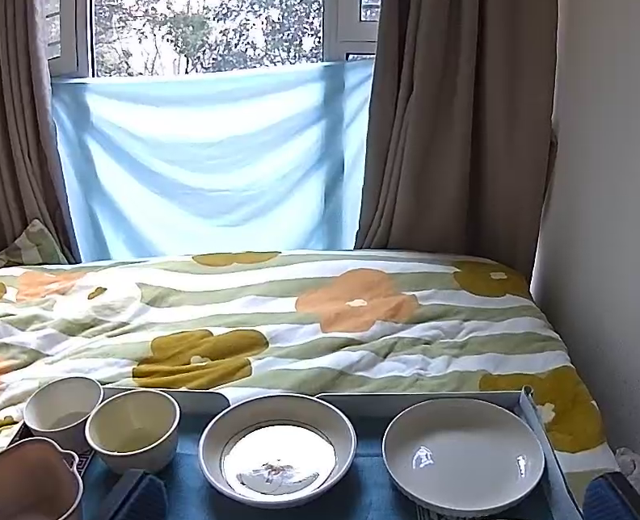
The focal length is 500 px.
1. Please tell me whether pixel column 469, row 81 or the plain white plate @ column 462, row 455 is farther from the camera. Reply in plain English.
Pixel column 469, row 81, I'd say.
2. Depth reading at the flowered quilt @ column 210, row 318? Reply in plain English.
I'd estimate 1.26 metres.
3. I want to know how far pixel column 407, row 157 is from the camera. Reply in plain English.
Roughly 1.57 metres.
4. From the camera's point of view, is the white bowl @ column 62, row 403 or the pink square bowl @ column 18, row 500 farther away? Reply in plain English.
The more distant is the white bowl.
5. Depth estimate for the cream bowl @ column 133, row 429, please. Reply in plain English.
Approximately 0.58 metres.
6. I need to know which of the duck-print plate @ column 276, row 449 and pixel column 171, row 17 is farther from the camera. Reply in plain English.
Pixel column 171, row 17 is deeper.
